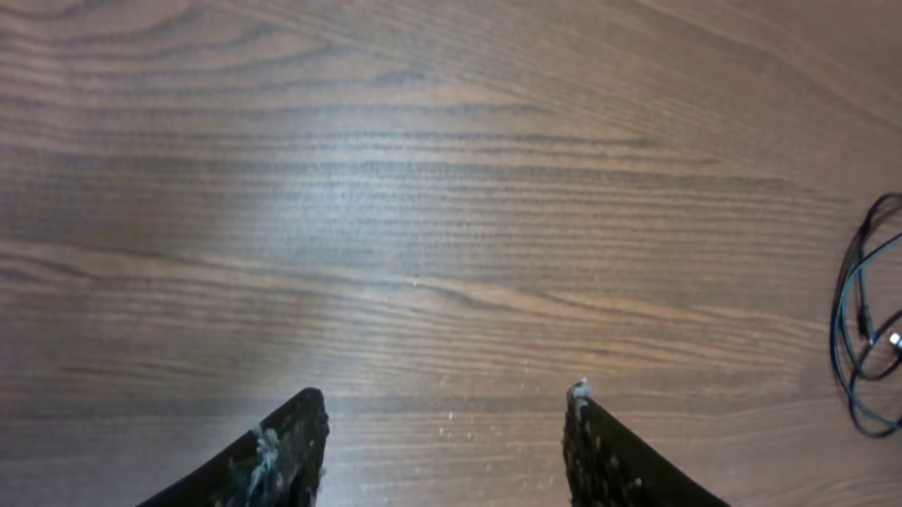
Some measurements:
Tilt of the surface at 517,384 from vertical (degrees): 90
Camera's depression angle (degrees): 66
